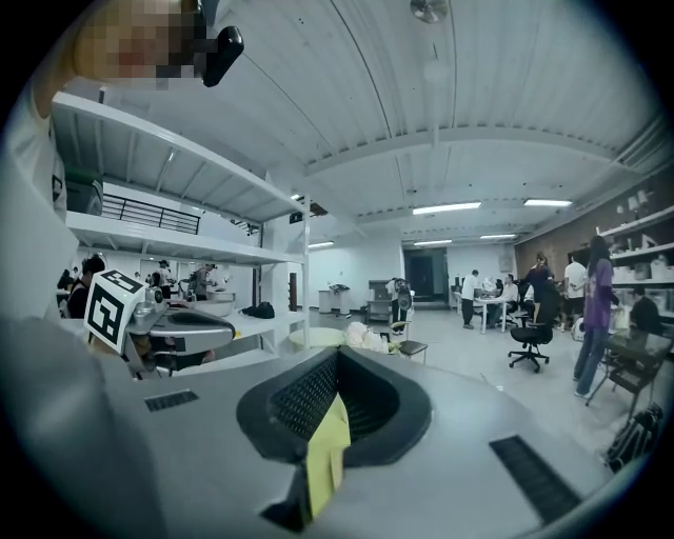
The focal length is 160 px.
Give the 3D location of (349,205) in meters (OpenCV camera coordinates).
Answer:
(0.244, -1.361, 3.307)

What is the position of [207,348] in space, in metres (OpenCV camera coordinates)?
(-0.166, 0.103, 0.158)

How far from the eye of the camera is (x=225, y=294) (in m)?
3.20

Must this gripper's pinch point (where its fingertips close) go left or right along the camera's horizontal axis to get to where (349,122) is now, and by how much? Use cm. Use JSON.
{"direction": "right", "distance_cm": 12.7}

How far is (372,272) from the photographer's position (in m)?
4.78

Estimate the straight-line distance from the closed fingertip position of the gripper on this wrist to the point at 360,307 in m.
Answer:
4.89

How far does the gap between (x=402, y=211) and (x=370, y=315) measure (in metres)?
3.02

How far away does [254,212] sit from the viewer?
4.108 ft

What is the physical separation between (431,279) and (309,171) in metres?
5.01

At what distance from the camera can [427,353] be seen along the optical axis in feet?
7.77

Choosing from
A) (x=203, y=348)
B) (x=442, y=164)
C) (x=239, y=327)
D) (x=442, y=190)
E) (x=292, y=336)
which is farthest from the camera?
(x=442, y=190)

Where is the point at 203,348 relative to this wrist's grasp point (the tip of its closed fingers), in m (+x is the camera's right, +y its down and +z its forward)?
(-0.162, 0.048, 0.047)

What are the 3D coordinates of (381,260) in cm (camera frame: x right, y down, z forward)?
(132.9, -24.5, 471.9)

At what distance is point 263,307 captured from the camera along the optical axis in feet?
3.19

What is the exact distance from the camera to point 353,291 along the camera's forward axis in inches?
192.40

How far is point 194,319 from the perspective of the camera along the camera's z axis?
0.558ft

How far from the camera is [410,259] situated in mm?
5254

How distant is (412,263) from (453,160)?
3906mm

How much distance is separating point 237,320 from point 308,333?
531mm

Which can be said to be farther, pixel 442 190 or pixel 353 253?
pixel 353 253

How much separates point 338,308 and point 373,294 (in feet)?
3.88

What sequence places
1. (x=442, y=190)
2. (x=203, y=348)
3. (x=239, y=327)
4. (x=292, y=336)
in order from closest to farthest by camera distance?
(x=203, y=348), (x=239, y=327), (x=292, y=336), (x=442, y=190)

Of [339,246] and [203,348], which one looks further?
[339,246]

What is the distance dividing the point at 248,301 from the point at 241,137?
3.11 metres

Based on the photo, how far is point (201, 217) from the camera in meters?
5.20

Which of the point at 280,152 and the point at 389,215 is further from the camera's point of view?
the point at 389,215

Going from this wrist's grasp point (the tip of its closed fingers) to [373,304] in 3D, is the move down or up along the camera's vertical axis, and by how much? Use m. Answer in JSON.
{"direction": "down", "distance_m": 1.021}
